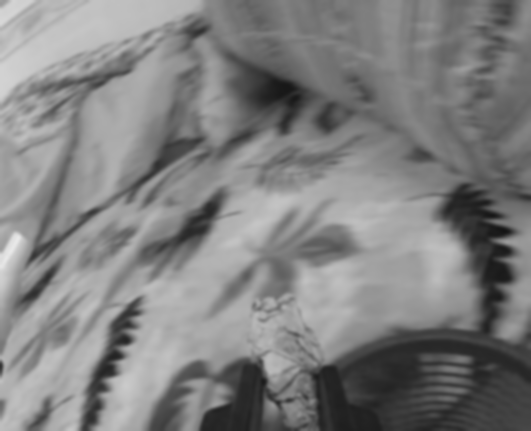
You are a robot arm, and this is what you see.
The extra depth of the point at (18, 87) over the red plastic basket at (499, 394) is 68.7 centimeters.
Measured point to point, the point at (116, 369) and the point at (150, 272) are 15.5 centimeters apart.
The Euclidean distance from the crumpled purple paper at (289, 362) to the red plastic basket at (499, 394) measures 19.3 centimeters.
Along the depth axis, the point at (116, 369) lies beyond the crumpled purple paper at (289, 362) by 22.7 centimeters.
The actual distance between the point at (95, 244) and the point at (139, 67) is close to 44.9 centimeters.
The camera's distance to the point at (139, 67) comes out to 83.5 centimeters.
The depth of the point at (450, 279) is 28.1 centimeters.
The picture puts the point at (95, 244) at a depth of 63.6 centimeters.
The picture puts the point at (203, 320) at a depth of 34.9 centimeters.
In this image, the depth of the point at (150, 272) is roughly 47.1 centimeters.
